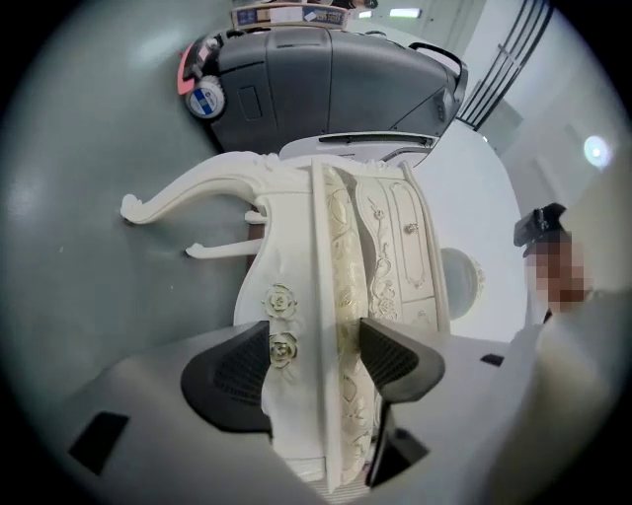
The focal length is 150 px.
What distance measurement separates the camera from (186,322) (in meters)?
0.334

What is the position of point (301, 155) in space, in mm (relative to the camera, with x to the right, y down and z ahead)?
(-59, -403, 564)

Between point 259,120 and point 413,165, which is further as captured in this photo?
point 413,165

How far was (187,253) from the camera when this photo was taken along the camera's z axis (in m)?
0.376

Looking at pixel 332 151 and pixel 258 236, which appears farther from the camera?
pixel 258 236

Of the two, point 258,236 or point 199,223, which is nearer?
point 199,223

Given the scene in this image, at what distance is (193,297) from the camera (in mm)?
383

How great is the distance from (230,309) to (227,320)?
0.169 ft

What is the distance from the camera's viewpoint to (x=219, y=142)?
1.438 ft

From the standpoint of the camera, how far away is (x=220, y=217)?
0.566 meters

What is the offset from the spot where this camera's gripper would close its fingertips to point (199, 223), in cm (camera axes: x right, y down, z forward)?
(-40.9, -14.9, 32.8)

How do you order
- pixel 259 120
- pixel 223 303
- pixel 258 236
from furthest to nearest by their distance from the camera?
1. pixel 258 236
2. pixel 223 303
3. pixel 259 120

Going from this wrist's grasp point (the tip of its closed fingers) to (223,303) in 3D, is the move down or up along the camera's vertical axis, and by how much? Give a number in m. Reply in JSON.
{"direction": "down", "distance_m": 0.166}

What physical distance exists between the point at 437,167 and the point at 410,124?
0.939 meters

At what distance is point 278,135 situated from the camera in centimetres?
46.9

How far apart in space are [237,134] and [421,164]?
0.886m

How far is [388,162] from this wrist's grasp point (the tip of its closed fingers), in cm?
79.6

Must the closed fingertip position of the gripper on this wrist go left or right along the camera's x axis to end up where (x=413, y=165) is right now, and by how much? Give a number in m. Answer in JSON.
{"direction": "right", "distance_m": 0.513}

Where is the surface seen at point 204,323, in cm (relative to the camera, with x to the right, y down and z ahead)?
(-38.1, 24.9, 41.5)

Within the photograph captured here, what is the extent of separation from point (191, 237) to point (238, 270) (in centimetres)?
34.0

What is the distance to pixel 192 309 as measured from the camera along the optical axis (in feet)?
1.213

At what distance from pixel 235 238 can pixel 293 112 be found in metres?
0.599

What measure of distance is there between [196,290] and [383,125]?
0.915m

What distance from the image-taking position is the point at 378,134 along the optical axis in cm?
50.7

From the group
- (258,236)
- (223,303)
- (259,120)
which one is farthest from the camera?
(258,236)

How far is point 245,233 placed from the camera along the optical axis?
80.5cm

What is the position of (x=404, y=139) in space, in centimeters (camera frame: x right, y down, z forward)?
(40.5, -51.0, 52.8)
